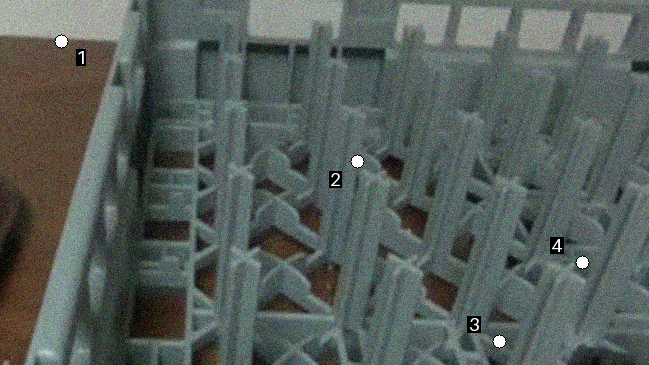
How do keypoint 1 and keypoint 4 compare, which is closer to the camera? keypoint 4
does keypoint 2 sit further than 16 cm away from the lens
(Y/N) Y
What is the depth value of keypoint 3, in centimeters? 34.3 cm
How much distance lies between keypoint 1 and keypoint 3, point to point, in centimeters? 40.3 cm
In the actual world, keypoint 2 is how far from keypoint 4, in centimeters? 12.7 cm
